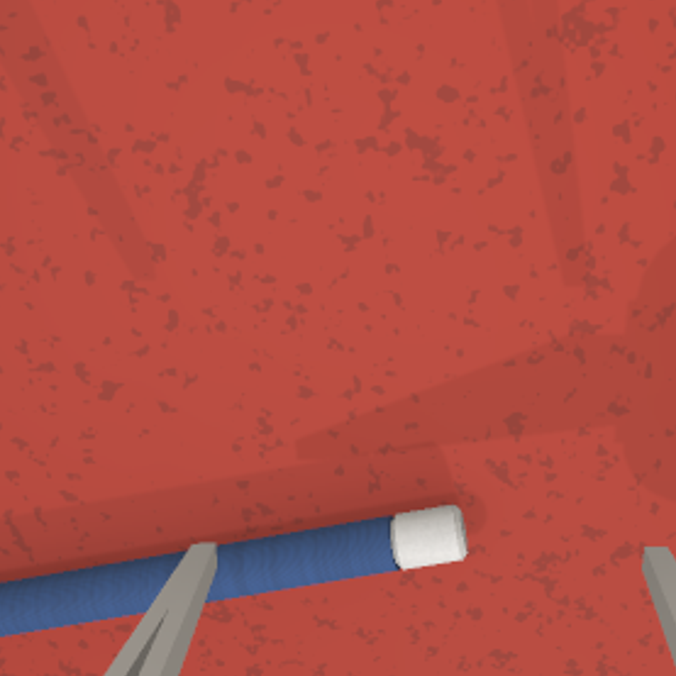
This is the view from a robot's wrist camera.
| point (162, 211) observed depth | 0.127 m. |
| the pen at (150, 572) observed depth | 0.148 m. |
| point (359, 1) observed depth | 0.110 m. |
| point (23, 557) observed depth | 0.159 m. |
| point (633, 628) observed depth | 0.150 m. |
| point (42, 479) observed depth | 0.151 m. |
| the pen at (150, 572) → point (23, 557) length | 0.028 m. |
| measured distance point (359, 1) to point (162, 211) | 0.046 m. |
